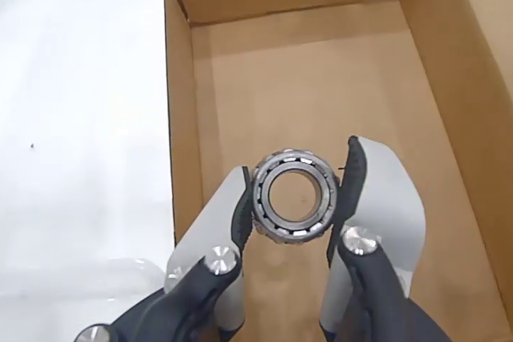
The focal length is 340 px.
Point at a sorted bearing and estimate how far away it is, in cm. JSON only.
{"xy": [307, 164], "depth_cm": 12.7}
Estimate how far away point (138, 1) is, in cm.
33.5
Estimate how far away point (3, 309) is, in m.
0.242
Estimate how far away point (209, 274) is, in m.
0.084
